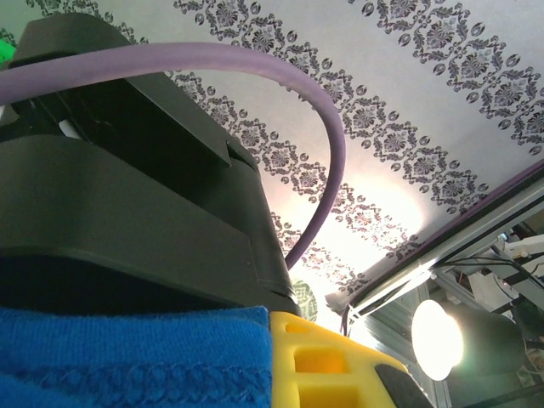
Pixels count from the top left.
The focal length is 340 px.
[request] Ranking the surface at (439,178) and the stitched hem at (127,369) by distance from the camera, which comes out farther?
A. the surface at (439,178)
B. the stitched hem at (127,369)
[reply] A.
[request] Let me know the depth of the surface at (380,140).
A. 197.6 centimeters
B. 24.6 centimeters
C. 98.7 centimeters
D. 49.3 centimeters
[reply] D.
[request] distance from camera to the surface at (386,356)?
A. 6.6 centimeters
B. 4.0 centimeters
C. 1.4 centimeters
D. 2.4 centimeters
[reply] A.
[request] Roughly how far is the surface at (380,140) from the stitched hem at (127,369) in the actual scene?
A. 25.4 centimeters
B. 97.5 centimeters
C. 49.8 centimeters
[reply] C.
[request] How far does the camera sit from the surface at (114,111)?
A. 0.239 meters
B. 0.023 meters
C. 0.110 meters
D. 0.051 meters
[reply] C.
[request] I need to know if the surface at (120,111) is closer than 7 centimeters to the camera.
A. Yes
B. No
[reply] B.
